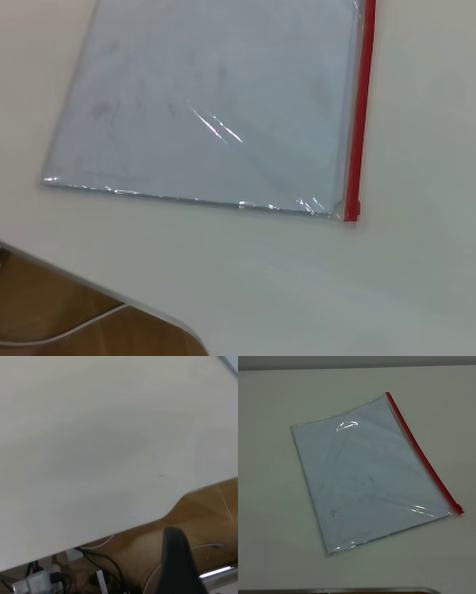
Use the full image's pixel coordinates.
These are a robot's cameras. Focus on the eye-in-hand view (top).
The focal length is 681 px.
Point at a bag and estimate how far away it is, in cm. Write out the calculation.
Pixel: (227, 80)
Edges: (76, 65), (366, 89)
Apparent size = √((366 − 76)² + (89 − 65)²) = 291 px
Actual size ≈ 23.3 cm
Distance from the camera = focal length × actual size / apparent size = 681 × 23.3 / 291 = 54.5 cm
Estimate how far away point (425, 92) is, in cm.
54.9
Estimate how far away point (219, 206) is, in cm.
50.3
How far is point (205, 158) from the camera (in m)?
0.518
